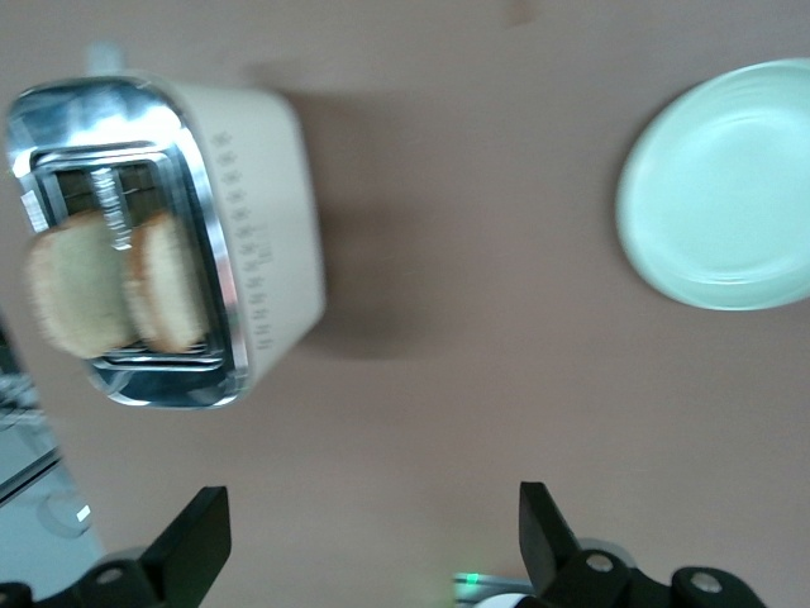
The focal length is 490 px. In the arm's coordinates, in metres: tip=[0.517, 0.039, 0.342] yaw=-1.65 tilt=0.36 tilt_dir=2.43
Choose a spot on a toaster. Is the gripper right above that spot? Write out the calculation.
Toaster: at (128, 145)
Going straight down, the gripper lands at: (473, 244)
Offset right in the image ≈ -0.210 m
Offset up in the image ≈ 0.106 m
Image right, in the arm's axes = (cos(yaw), sin(yaw)) = (cos(-1.65), sin(-1.65)) = (-0.079, -0.997)
Image up, in the arm's axes = (-sin(yaw), cos(yaw)) = (0.997, -0.079)
Move = offset right · image right + offset up · image up = -0.210 · (-0.079, -0.997) + 0.106 · (0.997, -0.079) = (0.122, 0.201) m
Goal = tip + move = (0.517, 0.039) + (0.122, 0.201) = (0.639, 0.240) m
Distance to move = √(0.122² + 0.201²) = 0.235 m
Lined up (within 0.02 m)? 0.235 ≥ 0.02, so no
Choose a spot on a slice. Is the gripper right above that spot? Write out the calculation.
Slice: at (74, 269)
Going straight down, the gripper lands at: (473, 244)
Offset right in the image ≈ -0.262 m
Offset up in the image ≈ 0.024 m, ignoring height (the point only appears below the landing spot because of the viewpoint)
Image right, in the arm's axes = (cos(yaw), sin(yaw)) = (cos(-1.65), sin(-1.65)) = (-0.079, -0.997)
Image up, in the arm's axes = (-sin(yaw), cos(yaw)) = (0.997, -0.079)
Move = offset right · image right + offset up · image up = -0.262 · (-0.079, -0.997) + 0.024 · (0.997, -0.079) = (0.045, 0.259) m
Goal = tip + move = (0.517, 0.039) + (0.045, 0.259) = (0.562, 0.298) m
Distance to move = √(0.045² + 0.259²) = 0.263 m
Lined up (within 0.02 m)? 0.263 ≥ 0.02, so no
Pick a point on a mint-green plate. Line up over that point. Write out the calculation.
Mint-green plate: at (713, 209)
Going straight down, the gripper lands at: (473, 244)
Offset right in the image ≈ 0.207 m
Offset up in the image ≈ 0.039 m
Image right, in the arm's axes = (cos(yaw), sin(yaw)) = (cos(-1.65), sin(-1.65)) = (-0.079, -0.997)
Image up, in the arm's axes = (-sin(yaw), cos(yaw)) = (0.997, -0.079)
Move = offset right · image right + offset up · image up = 0.207 · (-0.079, -0.997) + 0.039 · (0.997, -0.079) = (0.023, -0.209) m
Goal = tip + move = (0.517, 0.039) + (0.023, -0.209) = (0.540, -0.170) m
Distance to move = √(0.023² + (-0.209)²) = 0.210 m
Lined up before moving (within 0.02 m)? 0.210 ≥ 0.02, so no
